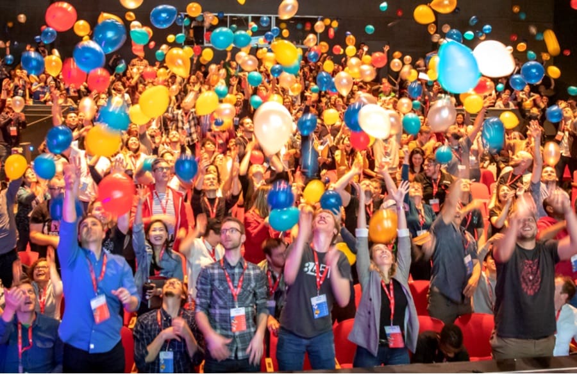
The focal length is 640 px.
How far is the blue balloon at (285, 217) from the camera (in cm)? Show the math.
Edge pixels: (268, 218), (299, 218)
True size ≈ 17.0 cm
Size in pixels = 299 − 268 = 31 px
Depth = focal length × true size ÷ size in pixels = 640 × 17.0 ÷ 31 = 351.0 cm
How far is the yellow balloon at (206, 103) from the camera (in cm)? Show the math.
Edge pixels: (206, 91), (206, 114)
True size ≈ 20.3 cm
Size in pixels = 114 − 91 = 23 px
Depth = focal length × true size ÷ size in pixels = 640 × 20.3 ÷ 23 = 564.9 cm
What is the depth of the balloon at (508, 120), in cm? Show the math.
Edge pixels: (504, 111), (514, 128)
True size ≈ 19.2 cm
Size in pixels = √((514 − 504)² + (128 − 111)²) = 20 px
Depth = focal length × true size ÷ size in pixels = 640 × 19.2 ÷ 20 = 614.4 cm
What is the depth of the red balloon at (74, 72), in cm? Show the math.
Edge pixels: (63, 62), (82, 84)
True size ≈ 24.4 cm
Size in pixels = √((82 − 63)² + (84 − 62)²) = 29 px
Depth = focal length × true size ÷ size in pixels = 640 × 24.4 ÷ 29 = 538.5 cm
